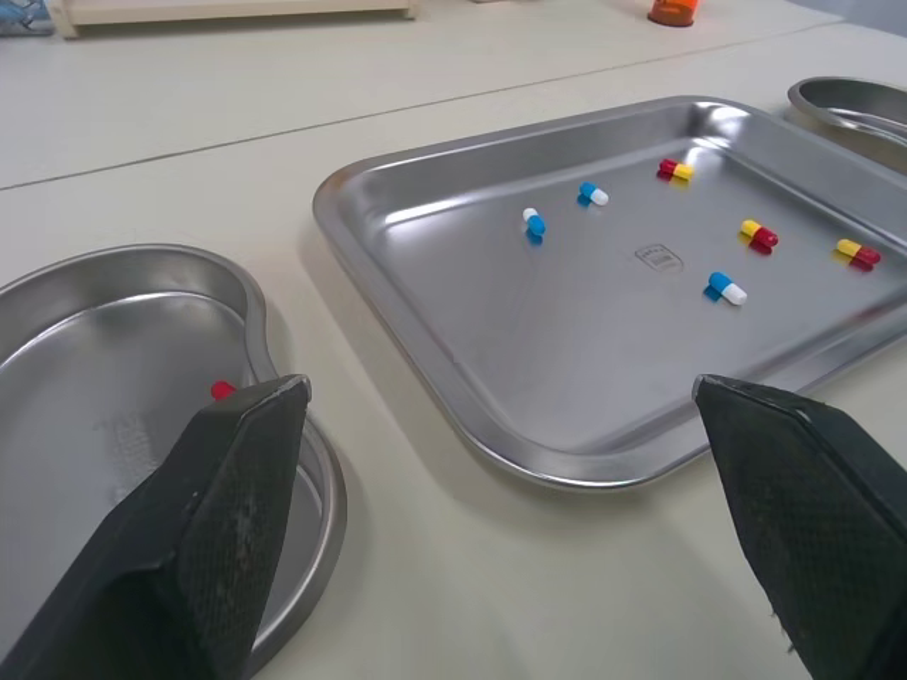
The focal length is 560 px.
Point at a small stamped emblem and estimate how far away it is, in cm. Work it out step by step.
Pixel: (656, 255)
Endpoints: (644, 246), (677, 271)
Span in the image = √((677 - 644)² + (271 - 246)²) = 41 px
True span ≈ 2.1 cm
Distance from the camera = focal length × true span / span in the image = 560 × 2.1 / 41 = 28.7 cm
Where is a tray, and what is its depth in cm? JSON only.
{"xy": [561, 350], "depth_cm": 23.1}
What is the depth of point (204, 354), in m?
0.213
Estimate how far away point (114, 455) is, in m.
0.182
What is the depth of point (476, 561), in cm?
16.5
